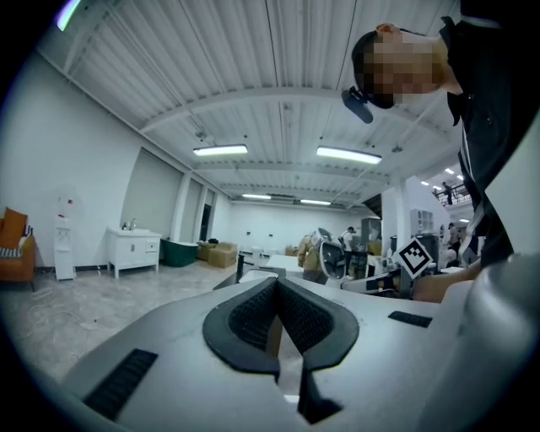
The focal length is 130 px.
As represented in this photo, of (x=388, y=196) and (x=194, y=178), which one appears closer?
(x=388, y=196)

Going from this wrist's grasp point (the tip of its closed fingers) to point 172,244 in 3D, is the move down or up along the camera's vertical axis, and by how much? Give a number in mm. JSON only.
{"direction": "down", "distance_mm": 637}

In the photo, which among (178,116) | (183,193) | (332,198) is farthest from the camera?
(332,198)

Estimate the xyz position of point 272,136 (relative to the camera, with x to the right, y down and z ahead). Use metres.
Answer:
(0.005, -1.482, 2.181)

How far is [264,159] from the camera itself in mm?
2988

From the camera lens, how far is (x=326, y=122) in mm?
1676

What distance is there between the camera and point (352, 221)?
4714mm

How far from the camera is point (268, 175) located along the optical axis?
384.1 cm

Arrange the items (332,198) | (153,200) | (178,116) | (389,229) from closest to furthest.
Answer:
(178,116), (153,200), (389,229), (332,198)

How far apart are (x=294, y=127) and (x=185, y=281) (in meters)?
3.467

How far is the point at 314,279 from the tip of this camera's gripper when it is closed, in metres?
1.665

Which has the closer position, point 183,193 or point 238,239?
point 183,193

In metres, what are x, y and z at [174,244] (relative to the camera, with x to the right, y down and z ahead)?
(-2.300, 0.691, 2.511)

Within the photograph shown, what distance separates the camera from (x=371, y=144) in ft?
6.107

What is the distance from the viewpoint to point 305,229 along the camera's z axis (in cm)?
496.9

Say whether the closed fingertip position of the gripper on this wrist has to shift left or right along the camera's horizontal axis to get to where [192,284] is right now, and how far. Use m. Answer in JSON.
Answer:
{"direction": "left", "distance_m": 1.515}

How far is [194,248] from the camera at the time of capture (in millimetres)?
3167

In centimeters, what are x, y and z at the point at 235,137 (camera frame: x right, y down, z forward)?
(-73.5, -153.7, 227.0)

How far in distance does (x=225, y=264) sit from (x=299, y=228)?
3.020 meters

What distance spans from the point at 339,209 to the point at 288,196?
84.33 inches

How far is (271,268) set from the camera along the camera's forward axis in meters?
1.419

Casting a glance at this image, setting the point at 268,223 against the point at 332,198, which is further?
the point at 268,223

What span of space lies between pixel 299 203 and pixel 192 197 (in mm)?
3951

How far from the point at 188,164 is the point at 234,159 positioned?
1398 mm

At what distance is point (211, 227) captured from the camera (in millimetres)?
4919

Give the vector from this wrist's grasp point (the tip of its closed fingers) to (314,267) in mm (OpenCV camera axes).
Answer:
(511, 601, 1376)

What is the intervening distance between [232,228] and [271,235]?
1.728 m
